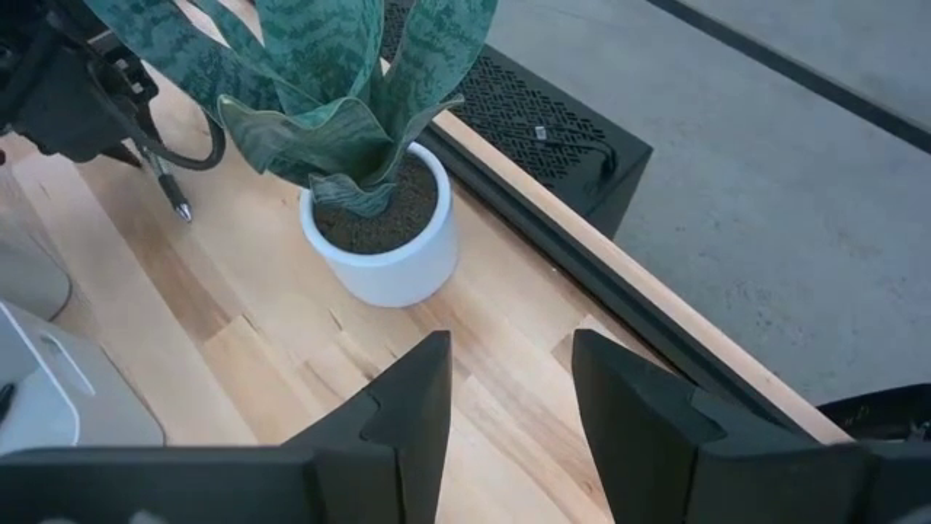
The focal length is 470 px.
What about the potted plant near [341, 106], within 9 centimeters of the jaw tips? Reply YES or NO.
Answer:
NO.
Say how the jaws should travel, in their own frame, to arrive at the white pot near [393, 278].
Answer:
5.7 centimeters left, 5.7 centimeters down, 18.2 centimeters forward.
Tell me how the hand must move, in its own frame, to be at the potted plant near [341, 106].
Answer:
5.5 centimeters left, 5.0 centimeters up, 7.9 centimeters forward.
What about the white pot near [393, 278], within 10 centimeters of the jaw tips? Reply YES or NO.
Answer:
NO.
